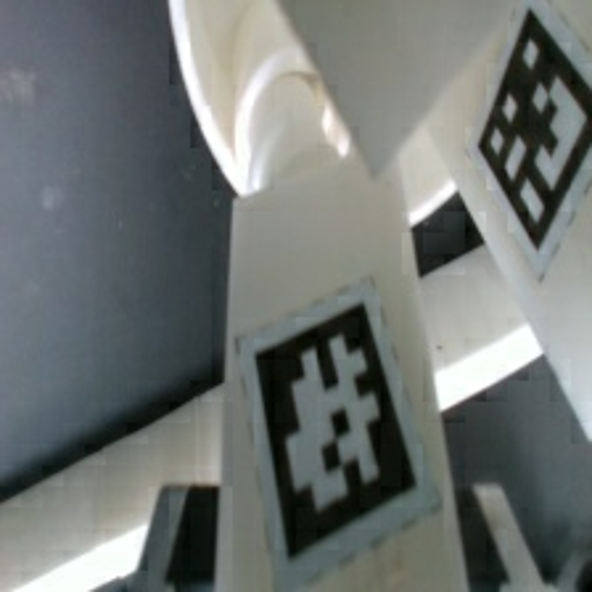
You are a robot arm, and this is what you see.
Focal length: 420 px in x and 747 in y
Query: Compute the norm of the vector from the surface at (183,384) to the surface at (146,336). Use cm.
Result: 2.6 cm
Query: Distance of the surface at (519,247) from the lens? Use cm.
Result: 9.2 cm
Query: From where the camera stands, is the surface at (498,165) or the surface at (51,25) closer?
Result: the surface at (498,165)
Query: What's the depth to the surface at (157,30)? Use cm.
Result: 13.0 cm
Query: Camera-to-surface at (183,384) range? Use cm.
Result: 20.7 cm
